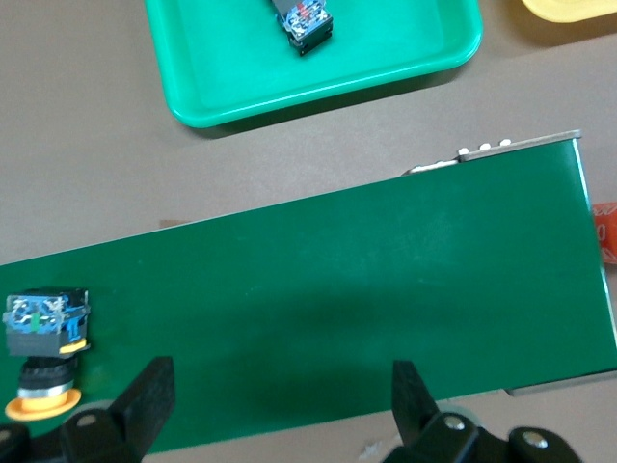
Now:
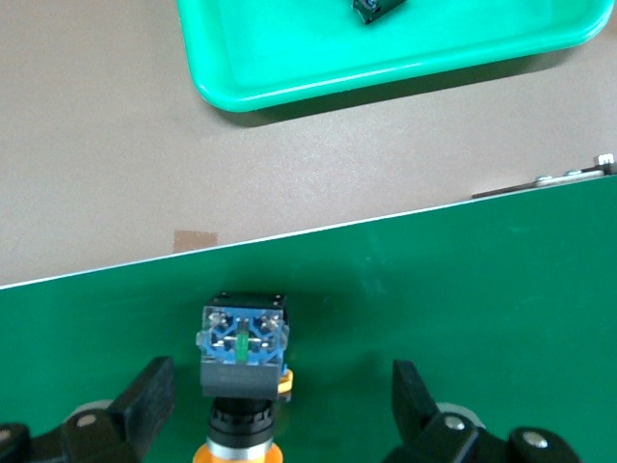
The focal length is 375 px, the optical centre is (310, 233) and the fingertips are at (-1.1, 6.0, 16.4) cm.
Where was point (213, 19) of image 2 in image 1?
[183, 59]
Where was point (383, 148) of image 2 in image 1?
[317, 150]
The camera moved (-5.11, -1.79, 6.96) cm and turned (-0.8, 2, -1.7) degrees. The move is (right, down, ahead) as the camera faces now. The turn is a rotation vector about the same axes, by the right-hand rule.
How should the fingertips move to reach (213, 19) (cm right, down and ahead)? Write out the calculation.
Same point in image 1: (183, 59)
Lens distortion: small
Corrected for the turn = (183, 59) rotated by (0.8, -2, 1.7) degrees = (173, 46)
Disparity in x = 173 - 213 = -40 px
Pixels from centre = 173 - 310 = -137 px
Depth = (focal length × move right - pixels from centre × move ahead) / disparity = (375 × (-5.11) - (-137) × 6.96) / (-40) = (-1916.25 - (-953.52)) / (-40) = -962.73 / (-40) = 24.1 cm
Right of the camera ≈ -6.3 cm
Down from the camera ≈ -13.9 cm
Offset = (right, down, depth) - fingertips = (-6.3, -13.9, 24.1) - (-1.1, 6.0, 16.4) = (-5.2, -19.9, 7.7) cm
Between the fingers? no
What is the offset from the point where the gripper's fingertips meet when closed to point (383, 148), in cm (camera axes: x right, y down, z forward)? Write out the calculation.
Same point in image 1: (317, 150)
Lens distortion: small
Corrected for the turn = (317, 150) rotated by (0.8, -2, 1.7) degrees = (306, 145)
Disparity in x = 306 - 383 = -77 px
Pixels from centre = 306 - 310 = -4 px
Depth = (focal length × move right - pixels from centre × move ahead) / disparity = (375 × (-5.11) - (-4) × 6.96) / (-77) = (-1916.25 - (-27.84)) / (-77) = -1888.41 / (-77) = 24.5 cm
Right of the camera = (x - centre x) × depth / focal length = (383 - 310) × 24.5 / 375 = 4.8 cm
Down from the camera = (y - centre y) × depth / focal length = (148 - 233) × 24.5 / 375 = -5.6 cm
Offset = (right, down, depth) - fingertips = (4.8, -5.6, 24.5) - (-1.1, 6.0, 16.4) = (5.9, -11.6, 8.1) cm
Between the fingers? no
